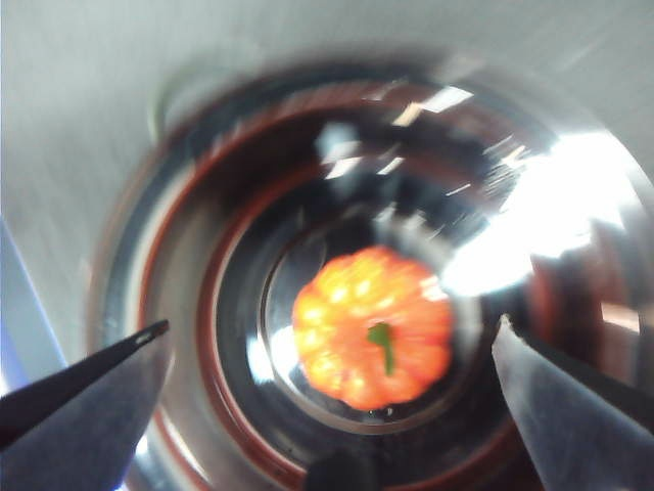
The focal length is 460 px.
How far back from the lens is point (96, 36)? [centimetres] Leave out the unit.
39.3
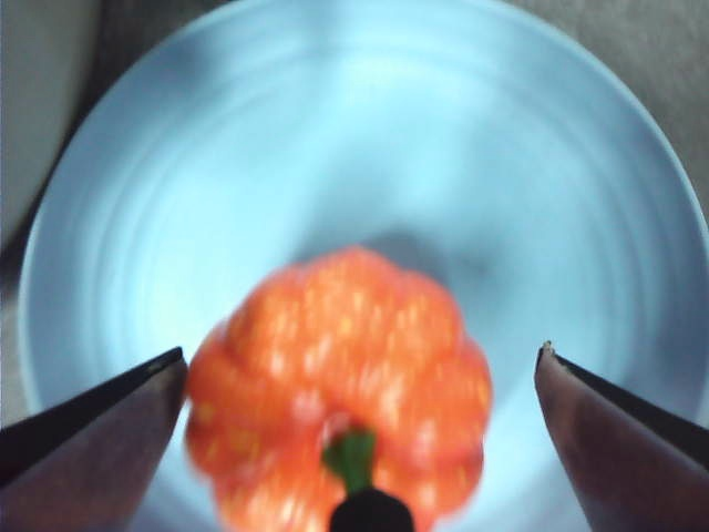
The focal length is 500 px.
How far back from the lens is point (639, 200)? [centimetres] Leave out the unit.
15.1
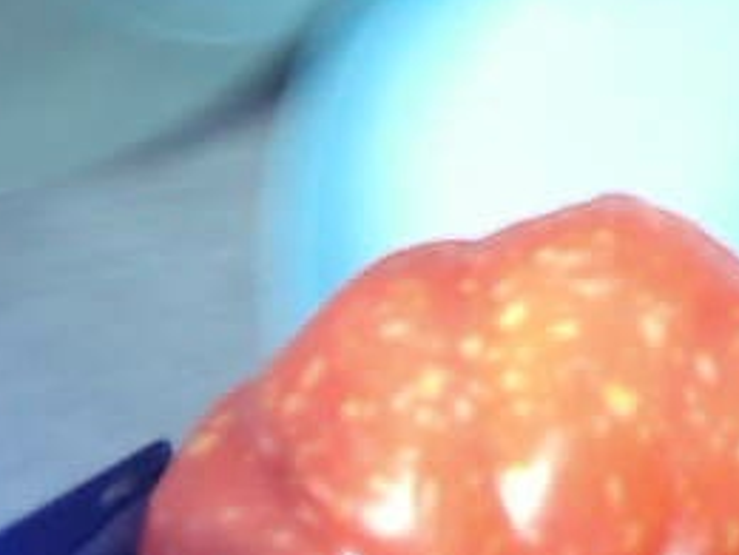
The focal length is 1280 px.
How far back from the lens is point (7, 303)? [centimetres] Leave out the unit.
32.0
